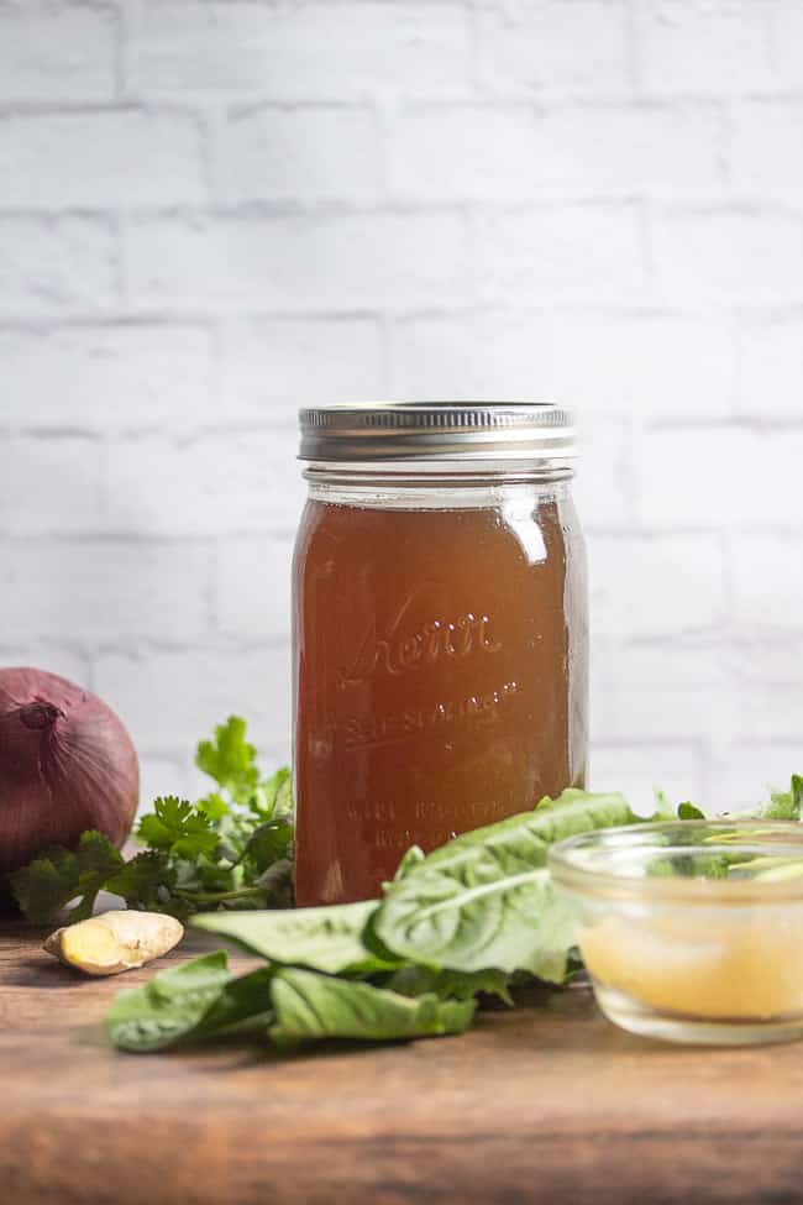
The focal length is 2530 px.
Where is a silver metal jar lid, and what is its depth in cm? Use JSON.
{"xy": [442, 436], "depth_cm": 82.7}
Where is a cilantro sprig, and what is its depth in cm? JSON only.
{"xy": [182, 847], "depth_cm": 89.8}
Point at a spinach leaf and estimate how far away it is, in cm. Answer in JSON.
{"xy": [493, 894], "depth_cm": 75.6}
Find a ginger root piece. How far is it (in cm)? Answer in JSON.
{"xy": [115, 941], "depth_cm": 83.2}
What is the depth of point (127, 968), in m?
0.832
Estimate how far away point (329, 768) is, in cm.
84.5
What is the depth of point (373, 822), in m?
0.834
